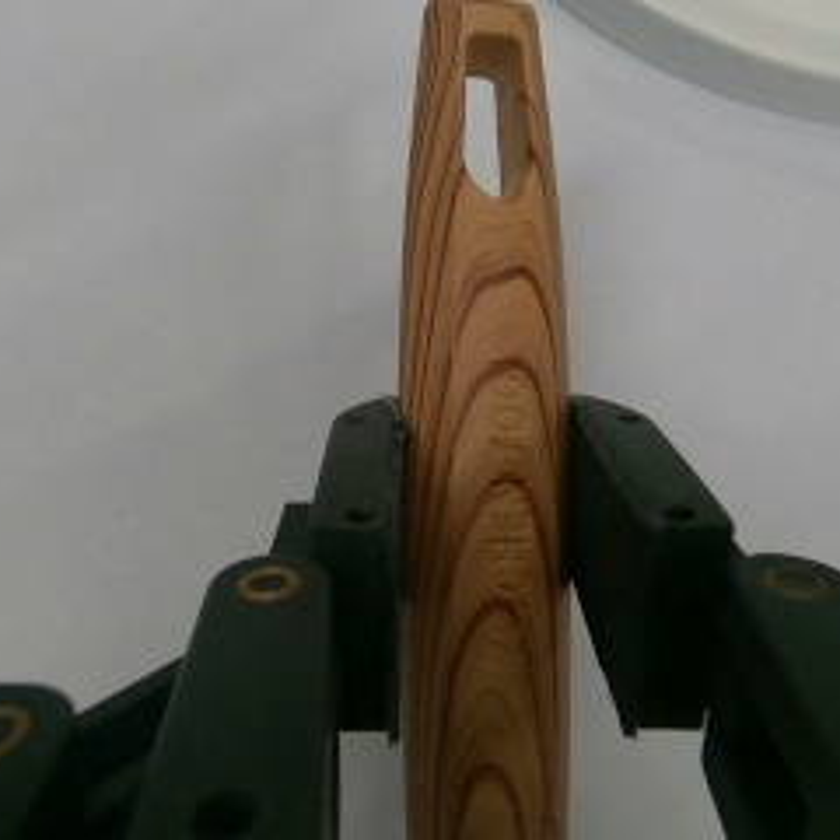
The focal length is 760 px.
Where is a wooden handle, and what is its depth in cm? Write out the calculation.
Position in the image: (481, 302)
Opposite edges: (407, 419), (561, 419)
Apparent span = 561 - 407 = 154 px
Real span ≈ 1.9 cm
Distance from the camera = focal length * real span / apparent span = 760 * 1.9 / 154 = 9.4 cm
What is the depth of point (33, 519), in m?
0.134
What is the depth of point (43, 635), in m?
0.129
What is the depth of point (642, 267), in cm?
14.7
